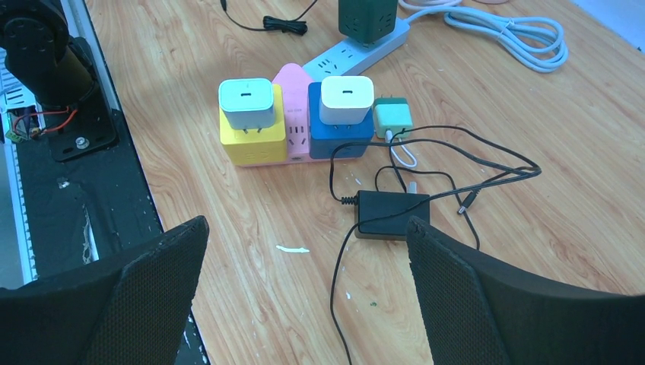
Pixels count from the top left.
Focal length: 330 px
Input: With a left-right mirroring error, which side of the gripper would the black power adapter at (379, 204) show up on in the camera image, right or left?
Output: left
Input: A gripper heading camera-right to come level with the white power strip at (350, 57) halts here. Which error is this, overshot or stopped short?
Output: stopped short
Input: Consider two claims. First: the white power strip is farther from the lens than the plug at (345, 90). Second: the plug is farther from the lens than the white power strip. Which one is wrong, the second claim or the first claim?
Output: the second claim
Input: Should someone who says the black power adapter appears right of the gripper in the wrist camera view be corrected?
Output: no
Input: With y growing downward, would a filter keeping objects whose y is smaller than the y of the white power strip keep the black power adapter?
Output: no
